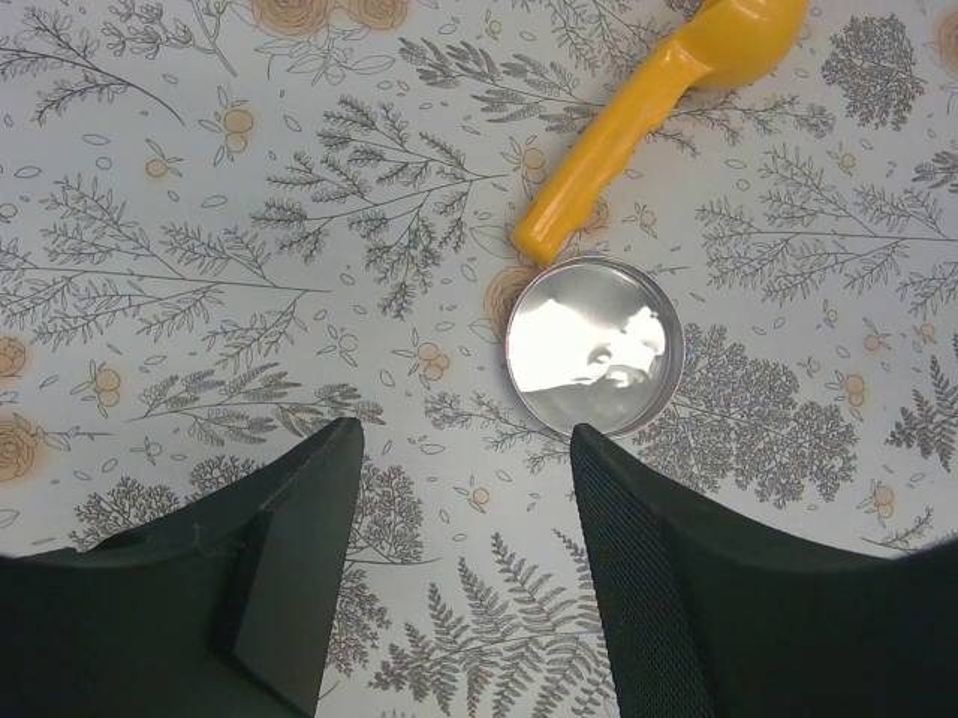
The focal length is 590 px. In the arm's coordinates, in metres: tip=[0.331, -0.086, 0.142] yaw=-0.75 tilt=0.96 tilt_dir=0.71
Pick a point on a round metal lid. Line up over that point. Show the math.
Round metal lid: pixel (593, 337)
Where the gripper would land: (423, 422)
Error right in the picture ≈ 0.082 m
Error up in the picture ≈ 0.041 m
Picture right, in the arm's axes = (cos(yaw), sin(yaw)) = (cos(-0.75), sin(-0.75)) = (0.732, -0.682)
Picture up, in the arm's axes = (-sin(yaw), cos(yaw)) = (0.682, 0.732)
Move = error right * picture right + error up * picture up = 0.082 * (0.732, -0.682) + 0.041 * (0.682, 0.732) = (0.088, -0.026) m
Goal = tip + move = (0.331, -0.086) + (0.088, -0.026) = (0.419, -0.112) m
Length of the move = sqrt(0.088^2 + (-0.026)^2) = 0.092 m
Lined up to begin with (within 0.02 m)? 0.092 >= 0.02, so no
